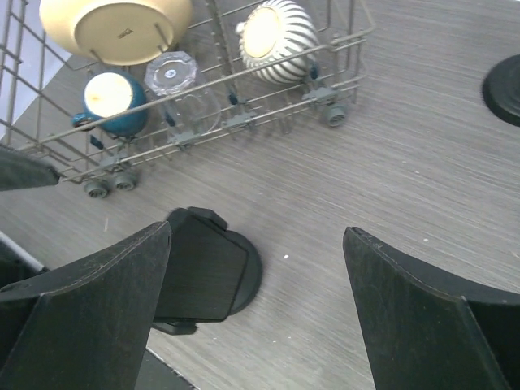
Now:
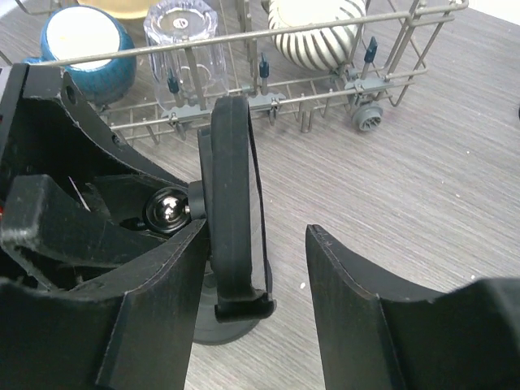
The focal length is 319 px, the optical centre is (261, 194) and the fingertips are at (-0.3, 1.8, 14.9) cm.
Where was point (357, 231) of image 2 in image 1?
[329, 211]
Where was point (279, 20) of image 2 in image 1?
[246, 54]
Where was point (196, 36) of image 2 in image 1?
[181, 82]
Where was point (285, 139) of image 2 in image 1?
[271, 141]
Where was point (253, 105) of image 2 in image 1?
[232, 124]
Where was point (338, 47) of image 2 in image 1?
[294, 68]
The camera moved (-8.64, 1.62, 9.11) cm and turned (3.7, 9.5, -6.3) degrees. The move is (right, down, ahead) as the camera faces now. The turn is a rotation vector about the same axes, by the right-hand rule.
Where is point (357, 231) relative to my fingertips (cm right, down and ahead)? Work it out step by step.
Match in image 1: (329, 211)
Lens distortion: small
Without the rotation = (329, 211) rotated by (-3.7, -9.5, 6.3) degrees = (272, 236)
Parallax in x = 272 − 357 = -85 px
Pixels from centre = 272 − 261 = 11 px
Depth = (focal length × move right − pixels from centre × move ahead) / parallax = (319 × (-8.64) − 11 × 9.11) / (-85) = (-2756.16 − 100.21) / (-85) = -2856.37 / (-85) = 33.6 cm
Right of the camera = (x − centre x) × depth / focal length = (357 − 261) × 33.6 / 319 = 10.1 cm
Down from the camera = (y − centre y) × depth / focal length = (231 − 194) × 33.6 / 319 = 3.9 cm
From the fingertips = (right, down, depth) − fingertips = (10.1, 3.9, 33.6) − (-0.3, 1.8, 14.9) = (10.4, 2.1, 18.7) cm
Between the fingers? no
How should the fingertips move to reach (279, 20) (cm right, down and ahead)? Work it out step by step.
Match in image 1: (246, 54)
Lens distortion: small
Without the rotation = (246, 54) rotated by (-3.7, -9.5, 6.3) degrees = (208, 72)
Parallax in x = 208 − 279 = -71 px
Pixels from centre = 208 − 261 = -53 px
Depth = (focal length × move right − pixels from centre × move ahead) / parallax = (319 × (-8.64) − (-53) × 9.11) / (-71) = (-2756.16 − (-482.83)) / (-71) = -2273.33 / (-71) = 32.0 cm
Right of the camera ≈ 1.8 cm
Down from the camera ≈ -17.6 cm
From the fingertips = (right, down, depth) − fingertips = (1.8, -17.6, 32.0) − (-0.3, 1.8, 14.9) = (2.1, -19.4, 17.1) cm
Between the fingers? no
